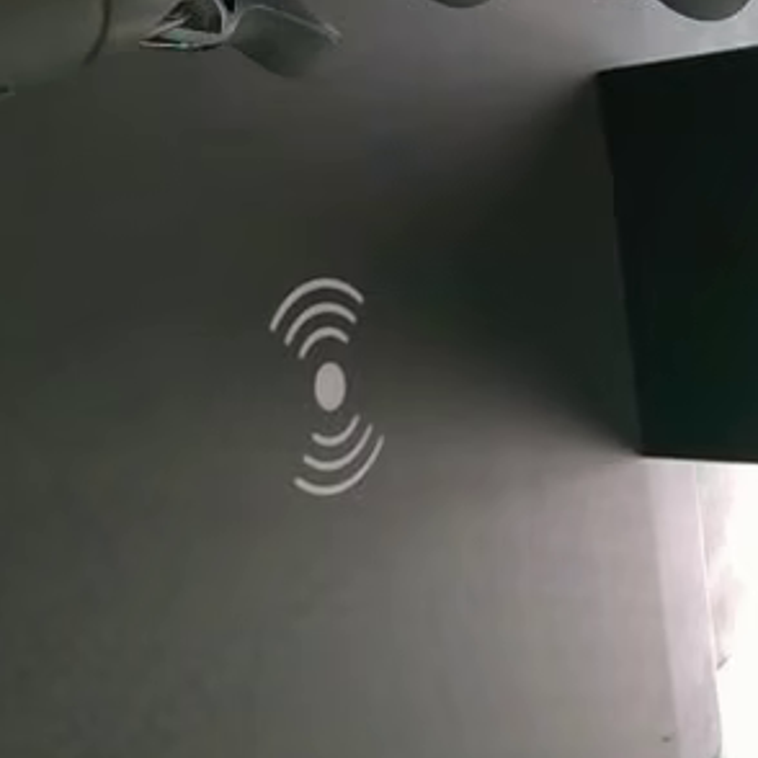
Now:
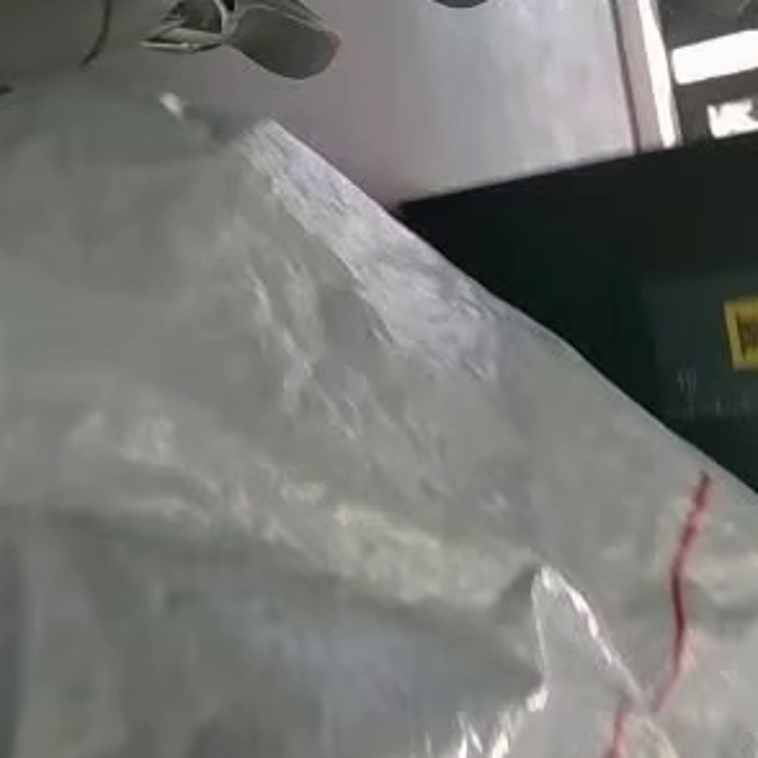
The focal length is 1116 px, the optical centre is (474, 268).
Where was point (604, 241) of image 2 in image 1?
out of view
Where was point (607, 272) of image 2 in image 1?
out of view
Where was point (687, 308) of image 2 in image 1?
out of view
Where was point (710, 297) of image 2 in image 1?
out of view
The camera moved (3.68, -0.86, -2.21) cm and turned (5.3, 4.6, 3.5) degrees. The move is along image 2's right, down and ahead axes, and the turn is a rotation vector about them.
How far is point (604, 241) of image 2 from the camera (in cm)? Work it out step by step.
Same point in image 1: out of view, so can't triangulate
Depth ≈ 39.8 cm
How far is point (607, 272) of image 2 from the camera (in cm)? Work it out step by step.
Same point in image 1: out of view, so can't triangulate
Depth ≈ 39.9 cm
